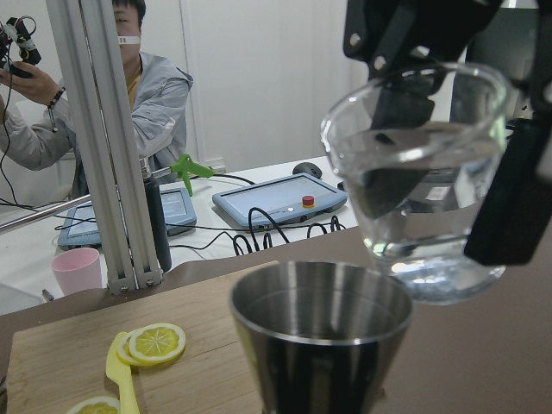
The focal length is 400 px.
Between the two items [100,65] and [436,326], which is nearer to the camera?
[100,65]

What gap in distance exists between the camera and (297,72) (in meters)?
2.638

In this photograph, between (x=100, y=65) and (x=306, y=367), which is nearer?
(x=306, y=367)

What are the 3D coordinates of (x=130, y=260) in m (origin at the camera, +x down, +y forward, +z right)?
(0.066, 0.520, -0.189)

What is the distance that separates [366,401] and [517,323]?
1.304 ft

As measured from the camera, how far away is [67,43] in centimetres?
41.1

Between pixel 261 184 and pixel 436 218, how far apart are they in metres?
1.005

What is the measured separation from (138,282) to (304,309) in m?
0.419

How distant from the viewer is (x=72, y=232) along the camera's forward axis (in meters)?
0.890

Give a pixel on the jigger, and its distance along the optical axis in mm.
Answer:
(321, 331), 156 mm

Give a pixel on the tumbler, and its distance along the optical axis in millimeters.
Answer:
(418, 172), 110 millimeters

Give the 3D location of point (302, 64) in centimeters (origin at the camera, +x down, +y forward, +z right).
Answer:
(-95.3, 263.5, 17.0)

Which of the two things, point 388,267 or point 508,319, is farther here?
point 508,319

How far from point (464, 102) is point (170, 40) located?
7.975 feet

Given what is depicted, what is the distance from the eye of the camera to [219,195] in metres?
1.059

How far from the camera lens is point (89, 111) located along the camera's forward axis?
44.2 cm

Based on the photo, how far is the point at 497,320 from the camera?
0.462m

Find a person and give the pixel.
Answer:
(130, 96)

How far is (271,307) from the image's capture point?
0.162 meters

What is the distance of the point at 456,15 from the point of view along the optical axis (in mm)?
130
